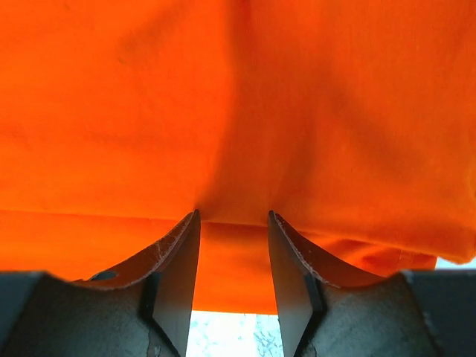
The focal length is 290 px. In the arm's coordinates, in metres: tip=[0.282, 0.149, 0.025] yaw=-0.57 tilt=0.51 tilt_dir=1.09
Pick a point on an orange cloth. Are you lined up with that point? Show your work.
Orange cloth: at (324, 113)
Spot straight below the gripper: (233, 214)
Gap right in the image ≈ 0.042 m
Gap up in the image ≈ 0.053 m
Image right, in the arm's axes = (cos(yaw), sin(yaw)) = (cos(-0.57), sin(-0.57)) = (0.842, -0.540)
Image up, in the arm's axes = (-sin(yaw), cos(yaw)) = (0.540, 0.842)
Move = gap right · image right + gap up · image up = 0.042 · (0.842, -0.540) + 0.053 · (0.540, 0.842) = (0.064, 0.022) m
Goal = tip + move = (0.282, 0.149) + (0.064, 0.022) = (0.346, 0.171) m
Length of the move = √(0.064² + 0.022²) = 0.068 m
Lined up (within 0.02 m)? 0.068 ≥ 0.02, so no
